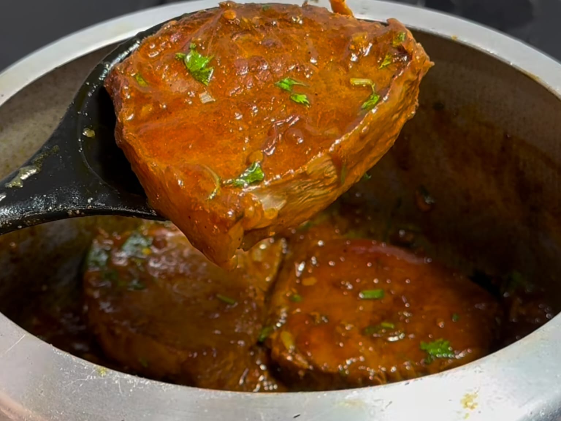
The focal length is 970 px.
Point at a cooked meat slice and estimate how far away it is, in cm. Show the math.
Position in the image: (373, 316)
Edges: (273, 314), (495, 318)
Apparent size = √((495 − 273)² + (318 − 314)²) = 222 px
Actual size ≈ 9.1 cm
Distance = focal length × actual size ÷ apparent size = 970 × 9.1 ÷ 222 = 39.8 cm
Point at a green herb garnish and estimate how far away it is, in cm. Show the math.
Position in the image: (197, 64)
Edges: (183, 53), (210, 80)
Apparent size = √((210 − 183)² + (80 − 53)²) = 38 px
Actual size ≈ 1.3 cm
Distance = focal length × actual size ÷ apparent size = 970 × 1.3 ÷ 38 = 33.2 cm
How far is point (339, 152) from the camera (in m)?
0.296
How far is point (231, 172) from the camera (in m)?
0.292
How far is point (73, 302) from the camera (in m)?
0.423
